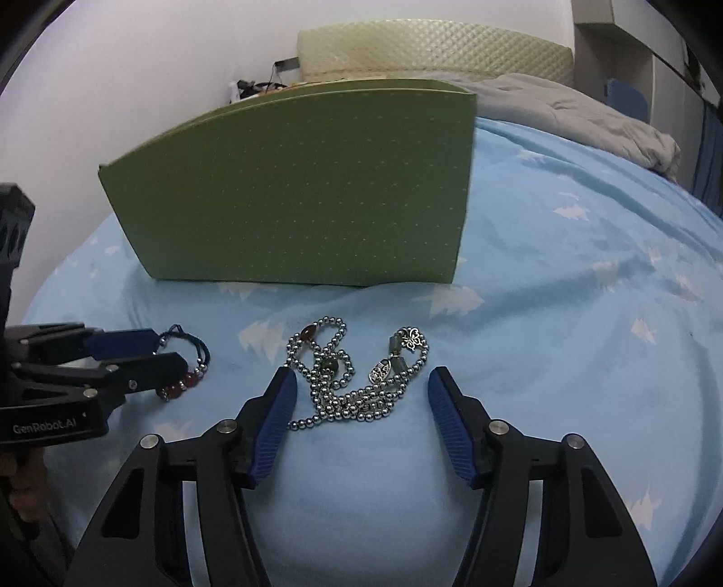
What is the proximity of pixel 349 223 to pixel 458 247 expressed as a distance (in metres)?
0.056

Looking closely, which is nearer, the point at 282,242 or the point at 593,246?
the point at 282,242

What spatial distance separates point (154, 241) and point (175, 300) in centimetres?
4.7

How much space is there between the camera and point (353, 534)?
0.238 ft

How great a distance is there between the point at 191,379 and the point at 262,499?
0.245 feet

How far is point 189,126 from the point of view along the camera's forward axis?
10.3 centimetres

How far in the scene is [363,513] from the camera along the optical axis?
7.8 cm

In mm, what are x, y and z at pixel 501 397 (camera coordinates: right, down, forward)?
(62, 42, 105)

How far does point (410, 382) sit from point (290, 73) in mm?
2035

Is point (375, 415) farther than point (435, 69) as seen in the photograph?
No

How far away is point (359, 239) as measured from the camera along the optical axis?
13.8 cm

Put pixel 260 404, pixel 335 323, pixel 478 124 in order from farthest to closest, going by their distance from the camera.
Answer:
pixel 478 124 > pixel 335 323 > pixel 260 404

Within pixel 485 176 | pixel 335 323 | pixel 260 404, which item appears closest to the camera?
pixel 260 404

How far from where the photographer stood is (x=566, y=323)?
12.5 cm

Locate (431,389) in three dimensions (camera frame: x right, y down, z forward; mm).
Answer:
(30, 36, 108)

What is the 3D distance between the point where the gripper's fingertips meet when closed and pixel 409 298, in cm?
4.9

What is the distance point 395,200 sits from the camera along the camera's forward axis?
120mm

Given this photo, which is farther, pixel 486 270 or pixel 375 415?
pixel 486 270

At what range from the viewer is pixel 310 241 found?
14.5 centimetres

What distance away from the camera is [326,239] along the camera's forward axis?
14.2cm

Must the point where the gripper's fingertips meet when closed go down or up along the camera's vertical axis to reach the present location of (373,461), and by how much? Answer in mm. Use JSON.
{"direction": "down", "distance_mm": 24}

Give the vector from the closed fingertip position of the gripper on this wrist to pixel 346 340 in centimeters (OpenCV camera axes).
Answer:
(-0.7, -1.8, 0.5)

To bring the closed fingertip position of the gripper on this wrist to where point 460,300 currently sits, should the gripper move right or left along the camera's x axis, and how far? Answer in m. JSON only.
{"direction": "right", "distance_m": 0.053}

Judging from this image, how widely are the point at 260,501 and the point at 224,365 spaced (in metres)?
0.072

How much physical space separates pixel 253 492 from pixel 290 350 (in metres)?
0.071

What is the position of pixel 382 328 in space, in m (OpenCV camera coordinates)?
(0.012, 0.013, 0.137)

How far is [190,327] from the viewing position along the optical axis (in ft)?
0.502
